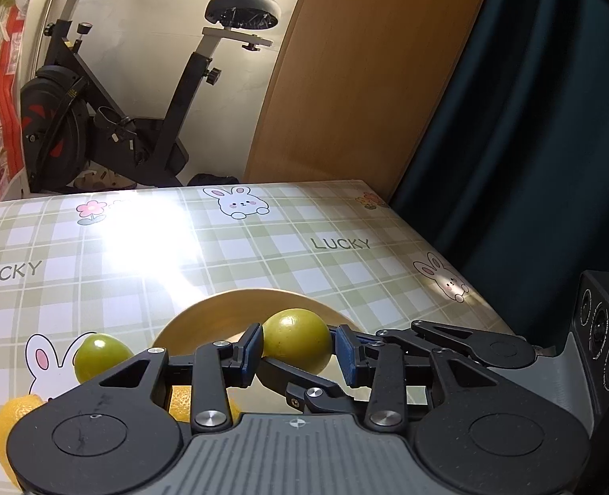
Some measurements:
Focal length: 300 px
Could you estimate how far the point at (x=482, y=79) is from the camera? A rough figure will do.
Answer:
42 centimeters
What's the z-distance of the point at (x=278, y=134) from the camera? A rough figure will do.
Answer:
53 centimeters
What's the z-distance of the point at (x=366, y=259) from the camera? A rough figure will do.
Answer:
38 centimeters
What is the distance between the point at (x=520, y=229) and the point at (x=278, y=134), measured point to point? A rough figure will do.
Answer:
45 centimeters
Measure how far the point at (x=188, y=247) and the point at (x=387, y=78) are from each other. A rough figure will do.
Answer:
44 centimeters
In this picture, how far from the camera is the point at (x=387, y=78)? A rough figure will do.
Answer:
46 centimeters
What distance is the point at (x=361, y=283) from the camera at? A rough figure will do.
Answer:
34 centimeters
How far back is the point at (x=520, y=229) relative to the point at (x=188, y=247), as seen by the camera? A rough figure will do.
Answer:
7 centimeters
